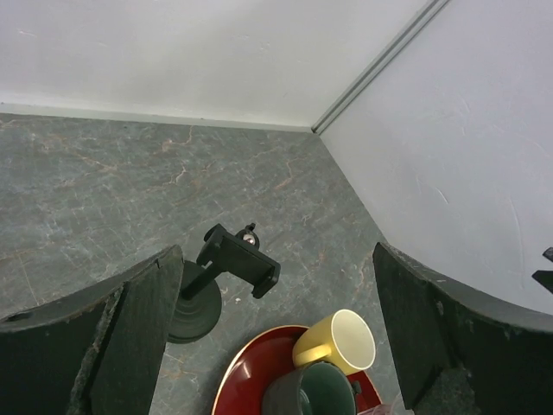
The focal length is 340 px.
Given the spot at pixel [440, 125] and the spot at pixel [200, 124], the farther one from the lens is the spot at pixel [440, 125].
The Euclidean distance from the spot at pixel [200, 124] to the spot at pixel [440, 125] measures 0.55m.
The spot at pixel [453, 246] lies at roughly 0.80m from the camera.
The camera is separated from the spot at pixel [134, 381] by 0.10m.
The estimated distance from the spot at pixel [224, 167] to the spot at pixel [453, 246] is 0.57m.
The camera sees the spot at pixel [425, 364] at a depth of 0.10m.
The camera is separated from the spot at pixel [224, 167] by 0.65m.
